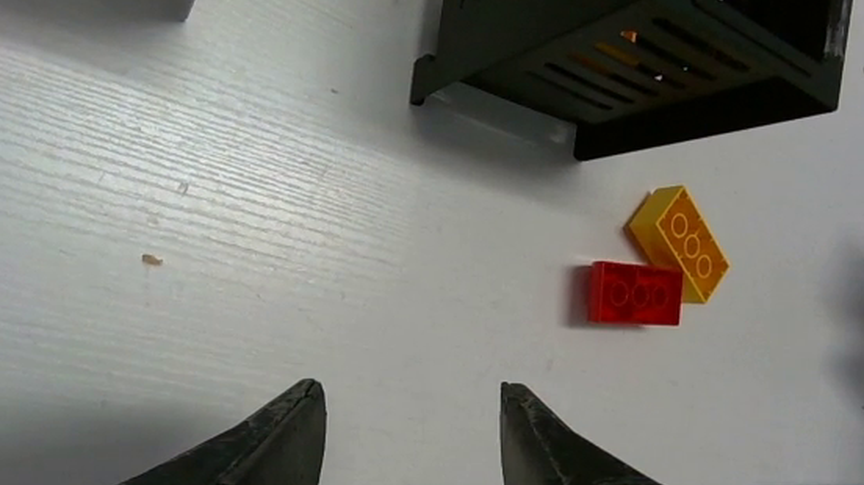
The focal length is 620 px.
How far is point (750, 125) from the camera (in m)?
0.24
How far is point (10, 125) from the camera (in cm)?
20.1
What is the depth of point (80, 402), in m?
0.22
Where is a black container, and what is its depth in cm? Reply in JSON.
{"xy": [651, 46], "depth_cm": 21.2}
